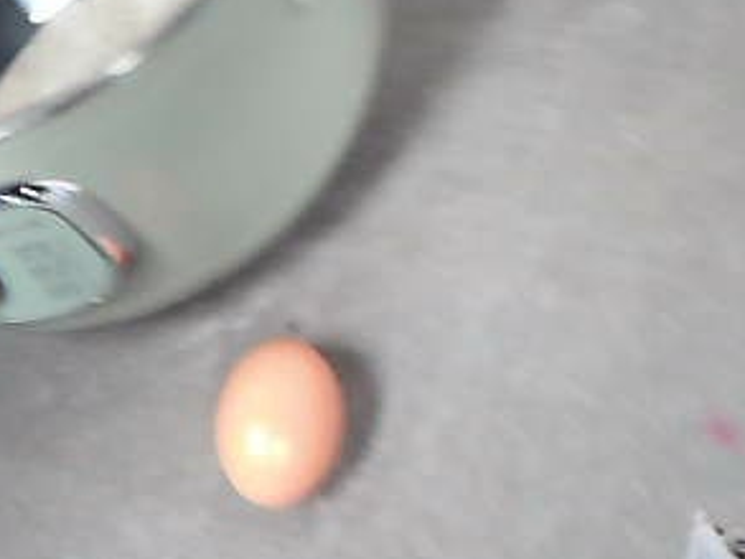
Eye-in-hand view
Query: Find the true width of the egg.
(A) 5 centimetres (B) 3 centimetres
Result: A
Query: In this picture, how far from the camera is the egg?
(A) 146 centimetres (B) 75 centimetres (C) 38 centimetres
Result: C
